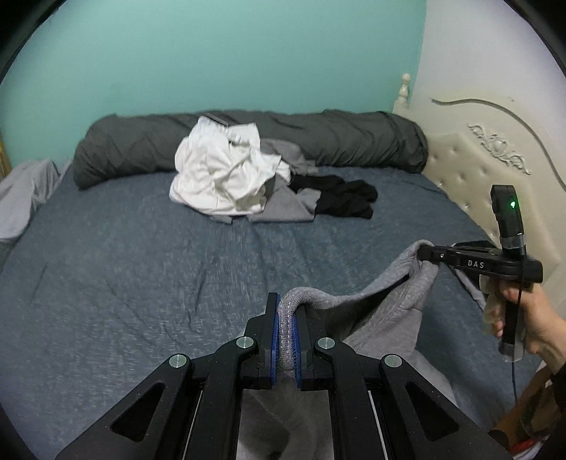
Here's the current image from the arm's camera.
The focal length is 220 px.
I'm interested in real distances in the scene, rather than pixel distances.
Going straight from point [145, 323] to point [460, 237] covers 103.3 centimeters.
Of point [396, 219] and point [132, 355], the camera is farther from point [396, 219].
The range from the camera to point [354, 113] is 100.1 centimeters.
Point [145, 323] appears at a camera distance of 34.2 centimeters.
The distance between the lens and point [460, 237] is 65.6 centimeters.
